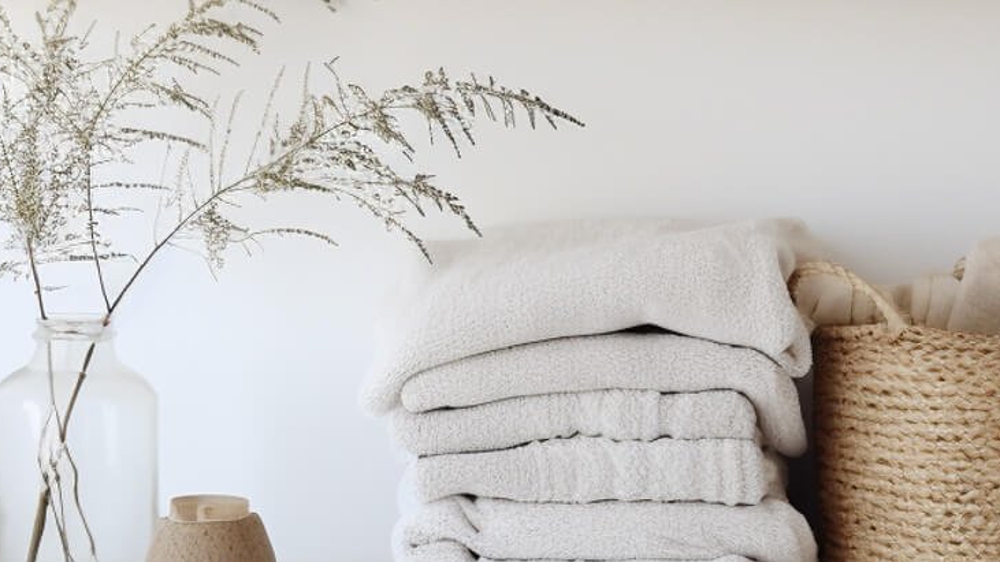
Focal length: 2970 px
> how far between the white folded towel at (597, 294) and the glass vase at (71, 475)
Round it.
About 0.4 m
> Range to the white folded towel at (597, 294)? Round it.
About 2.2 m
